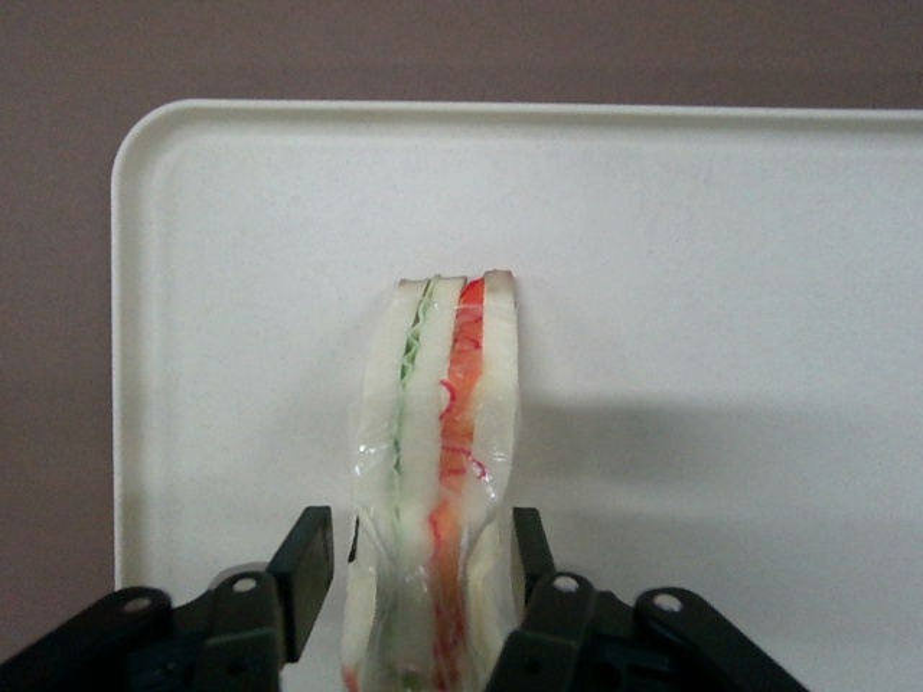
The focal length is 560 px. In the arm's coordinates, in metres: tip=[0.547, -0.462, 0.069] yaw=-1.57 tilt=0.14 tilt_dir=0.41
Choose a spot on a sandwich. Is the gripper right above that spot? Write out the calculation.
Sandwich: pixel (433, 476)
Going straight down, the gripper lands at: (423, 532)
Error right in the picture ≈ 0.003 m
Error up in the picture ≈ 0.016 m
Picture right, in the arm's axes = (cos(yaw), sin(yaw)) = (cos(-1.57), sin(-1.57)) = (0.001, -1.000)
Picture up, in the arm's axes = (-sin(yaw), cos(yaw)) = (1.000, 0.001)
Move = error right * picture right + error up * picture up = 0.003 * (0.001, -1.000) + 0.016 * (1.000, 0.001) = (0.016, -0.003) m
Target = tip + move = (0.547, -0.462) + (0.016, -0.003) = (0.563, -0.465) m
Length of the move = sqrt(0.016^2 + (-0.003)^2) = 0.016 m
Lined up (within 0.02 m)? 0.016 < 0.02, so yes
